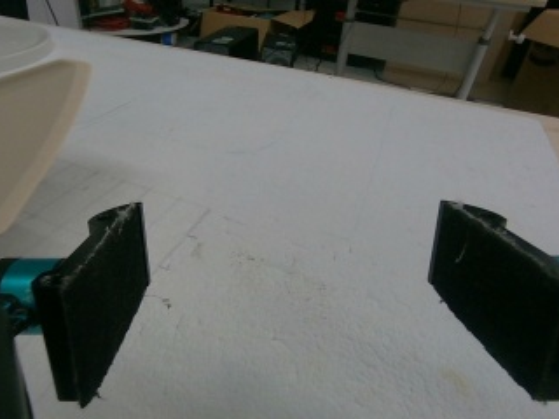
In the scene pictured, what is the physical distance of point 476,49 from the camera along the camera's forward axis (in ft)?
5.648

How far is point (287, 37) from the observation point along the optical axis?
1.845 meters

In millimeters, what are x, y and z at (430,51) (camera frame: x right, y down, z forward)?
(721, -760, 1873)

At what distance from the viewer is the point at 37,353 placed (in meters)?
0.120

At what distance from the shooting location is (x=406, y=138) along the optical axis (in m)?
0.301

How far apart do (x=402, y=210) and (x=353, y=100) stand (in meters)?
0.171

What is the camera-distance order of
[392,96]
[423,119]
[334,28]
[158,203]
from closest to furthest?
[158,203] < [423,119] < [392,96] < [334,28]

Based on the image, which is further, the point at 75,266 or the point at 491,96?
the point at 491,96

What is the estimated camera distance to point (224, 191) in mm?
219

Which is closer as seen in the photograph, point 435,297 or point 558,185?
point 435,297

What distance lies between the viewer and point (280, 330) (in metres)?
0.148

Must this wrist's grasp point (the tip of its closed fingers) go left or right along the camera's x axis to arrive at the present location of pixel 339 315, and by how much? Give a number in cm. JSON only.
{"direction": "right", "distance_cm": 2.5}

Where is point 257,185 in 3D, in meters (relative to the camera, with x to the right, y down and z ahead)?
(-0.013, -0.014, 0.227)

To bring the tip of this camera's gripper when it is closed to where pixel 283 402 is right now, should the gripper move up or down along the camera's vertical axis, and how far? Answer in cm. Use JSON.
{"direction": "down", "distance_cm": 5.8}

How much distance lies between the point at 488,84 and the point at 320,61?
96.1 centimetres

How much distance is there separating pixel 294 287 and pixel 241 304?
25 mm

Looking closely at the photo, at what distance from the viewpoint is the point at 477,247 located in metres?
0.086

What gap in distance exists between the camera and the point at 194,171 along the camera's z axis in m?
0.233

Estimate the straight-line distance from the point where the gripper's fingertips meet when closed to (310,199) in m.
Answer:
0.111

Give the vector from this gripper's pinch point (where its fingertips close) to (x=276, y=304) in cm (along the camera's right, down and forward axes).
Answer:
(-0.1, 3.3, 4.6)

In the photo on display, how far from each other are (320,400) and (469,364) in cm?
6.0

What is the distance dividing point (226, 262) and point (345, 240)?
6.2 cm

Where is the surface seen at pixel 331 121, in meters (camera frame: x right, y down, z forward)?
(0.041, -0.072, 0.315)

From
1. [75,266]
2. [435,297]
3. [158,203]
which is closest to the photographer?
[75,266]

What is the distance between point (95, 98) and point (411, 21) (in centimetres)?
230.9

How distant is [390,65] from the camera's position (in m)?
2.309

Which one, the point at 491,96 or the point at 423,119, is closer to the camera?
the point at 423,119
